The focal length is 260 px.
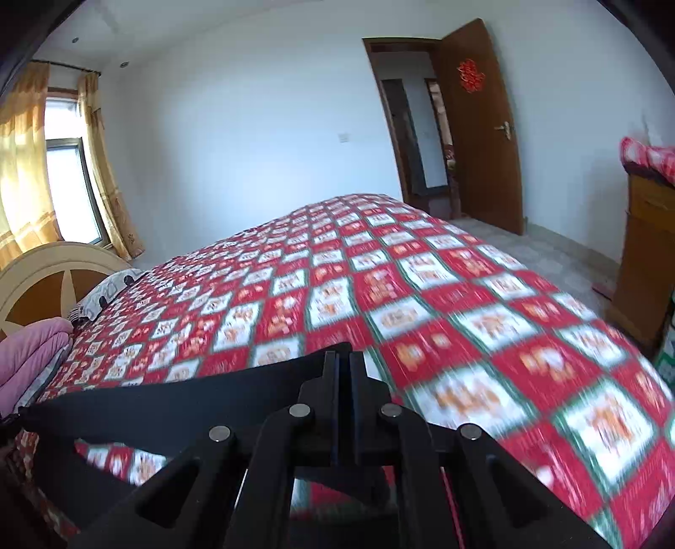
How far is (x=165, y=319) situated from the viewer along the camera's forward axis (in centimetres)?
62.3

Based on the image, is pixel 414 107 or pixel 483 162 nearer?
pixel 483 162

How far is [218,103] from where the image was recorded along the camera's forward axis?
5.485 ft

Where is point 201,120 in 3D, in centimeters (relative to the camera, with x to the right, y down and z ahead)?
(-124.9, -153.8, 170.8)

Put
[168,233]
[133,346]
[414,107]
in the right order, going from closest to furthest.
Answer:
[133,346] < [168,233] < [414,107]

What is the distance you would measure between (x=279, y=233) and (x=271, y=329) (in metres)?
0.762

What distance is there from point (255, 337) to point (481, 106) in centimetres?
247.1

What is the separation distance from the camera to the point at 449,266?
46.7cm

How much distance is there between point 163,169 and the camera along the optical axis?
1.822 metres

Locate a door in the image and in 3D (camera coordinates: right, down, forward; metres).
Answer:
[477, 127], at (1.259, -1.508, 1.791)

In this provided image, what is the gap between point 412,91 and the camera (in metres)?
3.032

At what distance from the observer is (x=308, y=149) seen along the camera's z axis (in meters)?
2.036

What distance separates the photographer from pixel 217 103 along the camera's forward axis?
1.667 m

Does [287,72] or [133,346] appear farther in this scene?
[287,72]

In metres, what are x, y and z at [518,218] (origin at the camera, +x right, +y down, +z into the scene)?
(1.543, -0.634, 1.803)

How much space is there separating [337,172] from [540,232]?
1.867 m

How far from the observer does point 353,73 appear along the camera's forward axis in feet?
5.689

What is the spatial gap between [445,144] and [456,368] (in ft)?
14.405
